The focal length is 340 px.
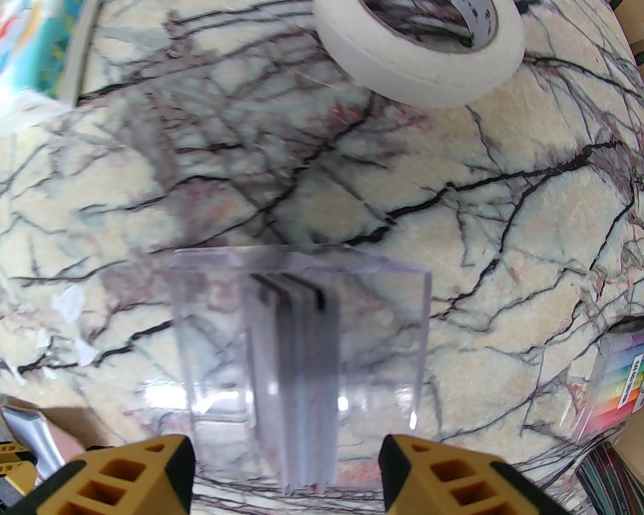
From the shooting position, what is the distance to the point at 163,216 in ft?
0.577

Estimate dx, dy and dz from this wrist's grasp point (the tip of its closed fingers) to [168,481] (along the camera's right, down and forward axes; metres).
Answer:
(-0.032, 0.005, -0.026)

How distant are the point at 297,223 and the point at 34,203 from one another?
0.615 feet

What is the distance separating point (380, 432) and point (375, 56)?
204 millimetres

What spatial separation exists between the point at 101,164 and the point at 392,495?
215 mm

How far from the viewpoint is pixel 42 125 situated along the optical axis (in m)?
0.175

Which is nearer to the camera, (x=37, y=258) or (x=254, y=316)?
(x=254, y=316)

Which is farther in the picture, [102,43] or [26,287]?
[26,287]

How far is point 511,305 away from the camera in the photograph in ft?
0.545

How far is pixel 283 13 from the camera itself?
154 millimetres

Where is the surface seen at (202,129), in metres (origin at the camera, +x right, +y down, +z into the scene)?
(-0.048, -0.070, 0.168)

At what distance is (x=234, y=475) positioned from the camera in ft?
0.645

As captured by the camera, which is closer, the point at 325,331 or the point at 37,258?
the point at 325,331

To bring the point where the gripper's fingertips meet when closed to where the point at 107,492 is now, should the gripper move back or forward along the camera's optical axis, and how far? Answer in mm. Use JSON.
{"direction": "back", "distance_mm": 37}

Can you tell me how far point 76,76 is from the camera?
0.159m

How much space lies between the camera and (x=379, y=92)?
6.12 inches

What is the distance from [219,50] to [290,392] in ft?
0.580

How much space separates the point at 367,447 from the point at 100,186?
23.1 cm

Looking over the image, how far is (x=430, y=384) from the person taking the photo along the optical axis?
17.6 cm

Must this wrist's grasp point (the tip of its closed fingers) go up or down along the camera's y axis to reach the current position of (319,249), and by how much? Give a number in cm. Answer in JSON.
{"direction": "up", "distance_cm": 5.4}

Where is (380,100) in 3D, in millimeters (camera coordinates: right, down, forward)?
(47, -84, 158)

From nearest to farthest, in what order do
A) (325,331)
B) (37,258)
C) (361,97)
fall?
(325,331) < (361,97) < (37,258)

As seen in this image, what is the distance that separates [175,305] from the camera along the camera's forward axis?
182 mm

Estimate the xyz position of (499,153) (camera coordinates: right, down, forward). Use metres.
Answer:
(0.118, -0.060, 0.155)

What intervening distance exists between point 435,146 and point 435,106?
2.2 centimetres

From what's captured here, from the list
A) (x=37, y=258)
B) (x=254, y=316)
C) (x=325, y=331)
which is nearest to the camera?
(x=325, y=331)

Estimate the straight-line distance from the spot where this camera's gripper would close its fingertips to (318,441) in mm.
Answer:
30
